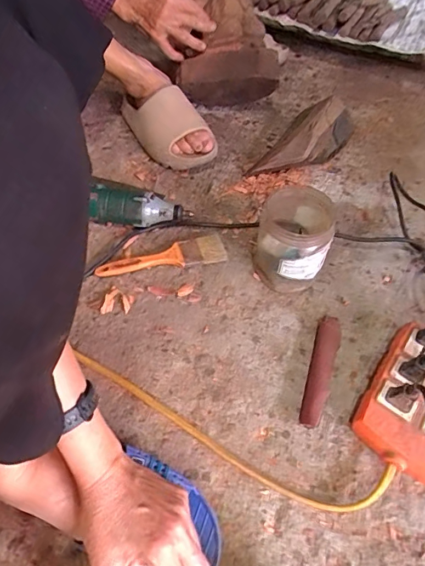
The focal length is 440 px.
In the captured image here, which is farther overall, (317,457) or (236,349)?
(236,349)

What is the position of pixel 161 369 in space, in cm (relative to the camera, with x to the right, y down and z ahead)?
(-6.2, 10.5, 53.4)

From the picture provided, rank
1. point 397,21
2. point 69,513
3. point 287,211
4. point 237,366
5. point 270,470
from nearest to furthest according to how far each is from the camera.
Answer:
1. point 69,513
2. point 270,470
3. point 237,366
4. point 287,211
5. point 397,21

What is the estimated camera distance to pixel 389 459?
0.466 meters

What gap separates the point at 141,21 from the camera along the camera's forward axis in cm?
71.6

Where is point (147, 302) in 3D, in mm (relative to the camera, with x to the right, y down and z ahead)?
(-88, 27, 590)

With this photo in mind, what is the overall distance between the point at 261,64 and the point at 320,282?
0.411m

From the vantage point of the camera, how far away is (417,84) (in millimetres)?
1020

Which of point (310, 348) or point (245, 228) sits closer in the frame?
point (310, 348)

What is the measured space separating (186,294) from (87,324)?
13.5 centimetres

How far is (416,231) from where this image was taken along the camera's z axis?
2.346 ft

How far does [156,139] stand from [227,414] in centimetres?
46.5

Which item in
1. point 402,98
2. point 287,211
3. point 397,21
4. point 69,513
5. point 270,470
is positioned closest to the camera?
point 69,513

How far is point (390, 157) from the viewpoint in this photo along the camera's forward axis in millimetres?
833

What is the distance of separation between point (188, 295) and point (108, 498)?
0.932 feet

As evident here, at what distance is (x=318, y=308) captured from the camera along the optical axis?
23.79 inches

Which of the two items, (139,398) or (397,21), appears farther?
(397,21)

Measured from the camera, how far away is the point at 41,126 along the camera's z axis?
0.120 meters

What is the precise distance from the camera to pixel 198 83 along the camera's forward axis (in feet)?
2.600

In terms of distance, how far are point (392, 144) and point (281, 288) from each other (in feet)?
1.455

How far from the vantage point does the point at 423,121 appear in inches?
36.91

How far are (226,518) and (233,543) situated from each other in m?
0.022

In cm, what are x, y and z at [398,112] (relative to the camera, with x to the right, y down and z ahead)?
(38.8, -35.7, 91.5)
